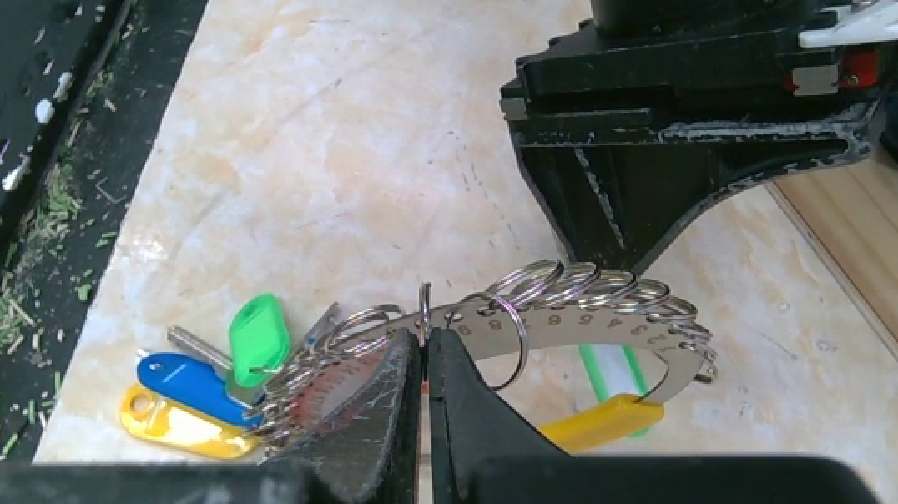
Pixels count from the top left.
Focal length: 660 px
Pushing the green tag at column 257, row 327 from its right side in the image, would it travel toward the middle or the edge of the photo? the edge
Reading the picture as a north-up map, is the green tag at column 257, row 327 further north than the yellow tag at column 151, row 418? yes
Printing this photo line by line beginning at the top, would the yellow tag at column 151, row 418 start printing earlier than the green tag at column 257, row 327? no
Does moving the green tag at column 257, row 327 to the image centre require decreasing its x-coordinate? no
